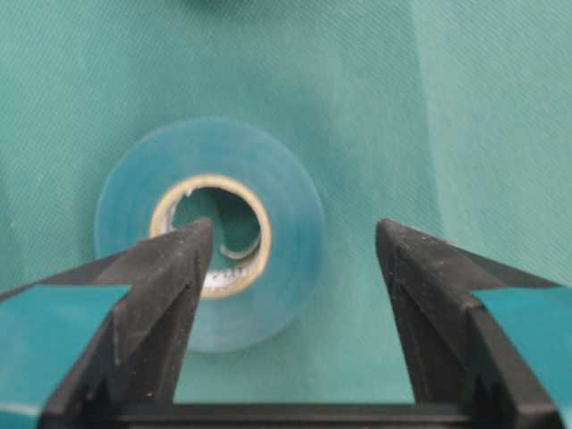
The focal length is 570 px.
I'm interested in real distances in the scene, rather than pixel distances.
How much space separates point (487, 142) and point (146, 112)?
4.41 inches

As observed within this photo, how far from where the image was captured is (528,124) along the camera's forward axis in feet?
0.607

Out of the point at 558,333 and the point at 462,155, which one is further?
the point at 462,155

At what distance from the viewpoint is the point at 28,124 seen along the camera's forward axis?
18.7 centimetres

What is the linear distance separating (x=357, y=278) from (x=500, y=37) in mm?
91

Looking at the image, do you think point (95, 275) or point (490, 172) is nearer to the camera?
point (95, 275)

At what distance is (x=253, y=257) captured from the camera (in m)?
0.185

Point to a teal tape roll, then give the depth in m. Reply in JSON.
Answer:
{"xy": [297, 231], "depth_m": 0.173}

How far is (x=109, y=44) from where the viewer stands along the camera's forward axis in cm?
18.3

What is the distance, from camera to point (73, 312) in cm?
9.4

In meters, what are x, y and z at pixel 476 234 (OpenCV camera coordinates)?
(0.067, 0.008, 0.190)

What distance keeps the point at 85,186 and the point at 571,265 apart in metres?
0.165

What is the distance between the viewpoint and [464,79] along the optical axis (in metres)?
0.183

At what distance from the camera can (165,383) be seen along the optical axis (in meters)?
0.127

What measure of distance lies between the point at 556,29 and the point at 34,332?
17.5 cm

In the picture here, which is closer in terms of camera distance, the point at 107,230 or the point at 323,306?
the point at 107,230

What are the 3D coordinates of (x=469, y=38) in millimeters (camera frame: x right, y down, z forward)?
(62, -55, 182)

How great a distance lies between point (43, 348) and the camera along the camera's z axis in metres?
0.086
